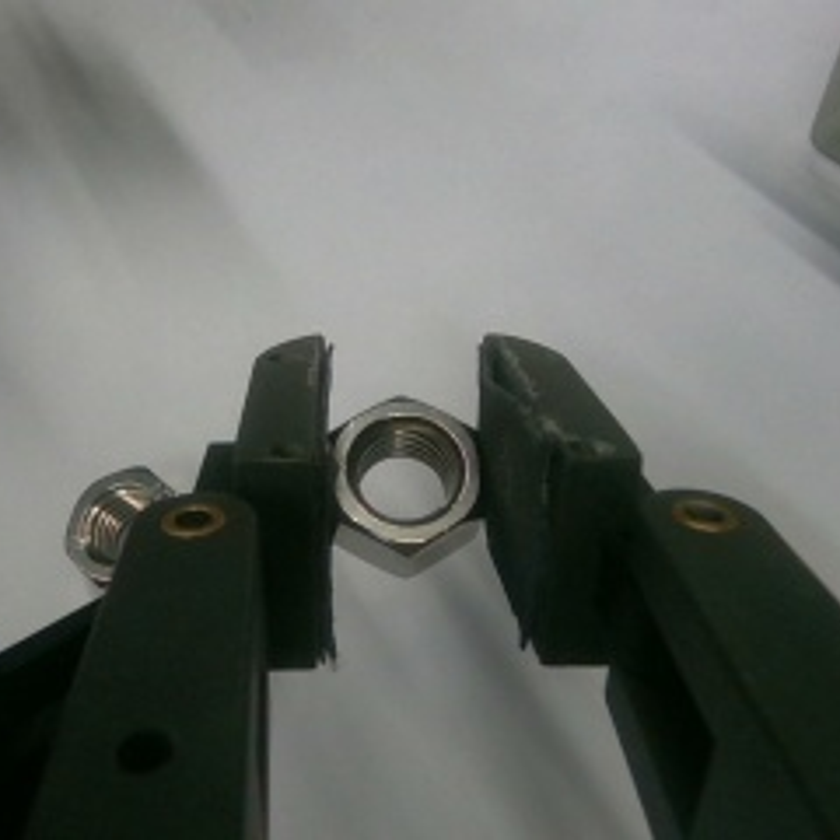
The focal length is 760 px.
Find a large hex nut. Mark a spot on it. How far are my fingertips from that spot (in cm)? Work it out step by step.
Where the fingertips would meet: at (409, 463), depth ≈ 11.2 cm
Large hex nut: at (404, 428), depth ≈ 9.9 cm
Ahead = object depth − fingertip depth = 9.9 − 11.2 = -1.3 cm
Right of the fingertips ≈ -0.2 cm
Down from the fingertips ≈ -0.5 cm
Straight-line distance = √(ahead² + right² + down²) = √((-1.3)² + (-0.2)² + (-0.5)²) = 1.4 cm
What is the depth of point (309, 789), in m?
0.119
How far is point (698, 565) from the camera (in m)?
0.066
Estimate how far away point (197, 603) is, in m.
0.062
